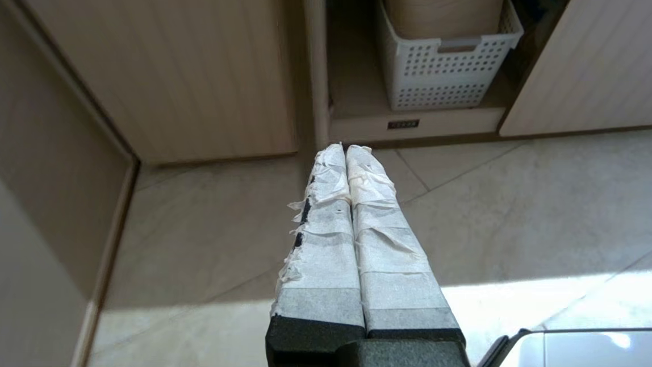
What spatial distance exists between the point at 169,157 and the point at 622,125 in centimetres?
106.9

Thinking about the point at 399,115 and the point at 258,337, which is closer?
the point at 258,337

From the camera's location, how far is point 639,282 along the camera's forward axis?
2.385ft

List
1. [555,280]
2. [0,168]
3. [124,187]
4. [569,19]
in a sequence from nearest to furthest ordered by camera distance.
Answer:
[0,168]
[569,19]
[555,280]
[124,187]

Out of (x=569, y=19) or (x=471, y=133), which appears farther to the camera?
(x=471, y=133)

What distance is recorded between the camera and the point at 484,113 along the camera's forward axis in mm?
847

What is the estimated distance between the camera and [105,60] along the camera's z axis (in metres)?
0.614

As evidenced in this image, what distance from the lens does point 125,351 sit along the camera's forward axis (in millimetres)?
672

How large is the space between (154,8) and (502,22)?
2.250ft

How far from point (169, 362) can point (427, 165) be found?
693mm

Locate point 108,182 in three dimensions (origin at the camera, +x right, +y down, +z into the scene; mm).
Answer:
(-475, -3, 789)

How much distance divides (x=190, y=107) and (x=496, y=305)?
70.6 cm

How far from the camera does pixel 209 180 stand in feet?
2.913

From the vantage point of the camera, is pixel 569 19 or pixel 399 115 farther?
pixel 399 115

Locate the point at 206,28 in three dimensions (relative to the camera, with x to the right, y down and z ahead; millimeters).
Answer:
(-191, -247, 579)

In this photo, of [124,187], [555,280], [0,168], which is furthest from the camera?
[124,187]

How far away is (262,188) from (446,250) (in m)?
0.431

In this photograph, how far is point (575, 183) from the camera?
2.830 ft

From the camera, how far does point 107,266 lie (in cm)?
74.9

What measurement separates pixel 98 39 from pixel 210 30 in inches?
7.21

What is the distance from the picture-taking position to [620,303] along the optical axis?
707 millimetres

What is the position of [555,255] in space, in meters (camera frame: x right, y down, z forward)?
(0.468, 0.147, 0.767)

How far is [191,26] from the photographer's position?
573 mm
